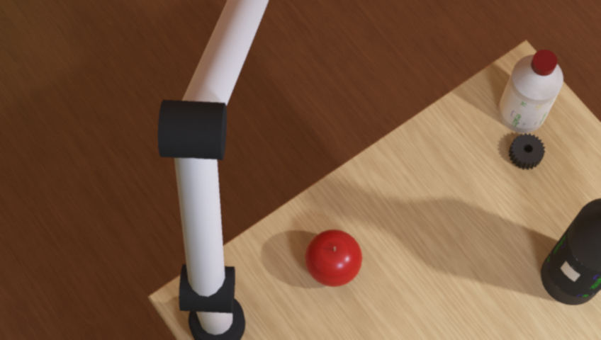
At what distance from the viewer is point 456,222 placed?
1412mm

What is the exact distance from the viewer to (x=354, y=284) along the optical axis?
54.38 inches

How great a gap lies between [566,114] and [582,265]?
297 mm

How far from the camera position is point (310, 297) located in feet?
4.510

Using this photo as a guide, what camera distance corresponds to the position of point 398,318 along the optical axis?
4.479ft

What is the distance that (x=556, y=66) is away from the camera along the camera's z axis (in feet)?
4.473

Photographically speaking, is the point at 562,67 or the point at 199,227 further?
the point at 562,67

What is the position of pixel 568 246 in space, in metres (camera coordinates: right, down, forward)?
(0.305, 0.087, 1.247)

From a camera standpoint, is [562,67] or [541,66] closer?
[541,66]

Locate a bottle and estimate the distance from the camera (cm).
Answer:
[531,91], 135.7 cm

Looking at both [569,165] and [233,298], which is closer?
[233,298]

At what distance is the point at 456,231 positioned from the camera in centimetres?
140.7

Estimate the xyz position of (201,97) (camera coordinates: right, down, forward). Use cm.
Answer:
(-9.0, -6.6, 99.9)

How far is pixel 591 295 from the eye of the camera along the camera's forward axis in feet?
4.391

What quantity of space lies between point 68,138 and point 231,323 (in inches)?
45.18

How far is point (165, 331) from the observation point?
2208 mm

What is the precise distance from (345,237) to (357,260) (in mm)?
31

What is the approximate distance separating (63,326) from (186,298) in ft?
3.630
